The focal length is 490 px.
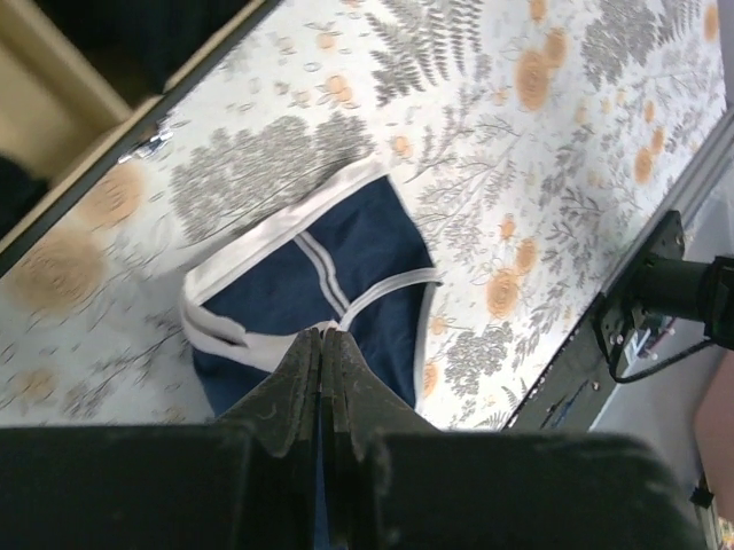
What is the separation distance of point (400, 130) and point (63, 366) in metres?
0.23

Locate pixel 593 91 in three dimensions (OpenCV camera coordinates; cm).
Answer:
(20.6, -16.8, 46.3)

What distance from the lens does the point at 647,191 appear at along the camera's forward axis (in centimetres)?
56.0

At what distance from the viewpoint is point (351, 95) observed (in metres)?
0.29

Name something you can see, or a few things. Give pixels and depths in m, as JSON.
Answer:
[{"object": "navy underwear", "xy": [352, 246], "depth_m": 0.304}]

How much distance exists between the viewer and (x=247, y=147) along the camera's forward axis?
0.837 feet

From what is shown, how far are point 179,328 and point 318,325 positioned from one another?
82mm

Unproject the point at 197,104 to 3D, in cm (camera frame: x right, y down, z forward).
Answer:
(-8.3, -8.3, 23.5)

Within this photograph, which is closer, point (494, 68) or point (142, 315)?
point (142, 315)

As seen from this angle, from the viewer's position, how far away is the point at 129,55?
0.549ft

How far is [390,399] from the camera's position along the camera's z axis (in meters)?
0.09

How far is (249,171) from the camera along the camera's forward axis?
0.26 metres

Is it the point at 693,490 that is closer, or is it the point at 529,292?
the point at 529,292

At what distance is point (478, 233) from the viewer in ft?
1.26

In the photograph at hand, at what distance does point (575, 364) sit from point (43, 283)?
472 millimetres

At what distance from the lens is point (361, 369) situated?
106 millimetres

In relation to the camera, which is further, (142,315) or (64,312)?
(142,315)

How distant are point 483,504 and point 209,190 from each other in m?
0.24
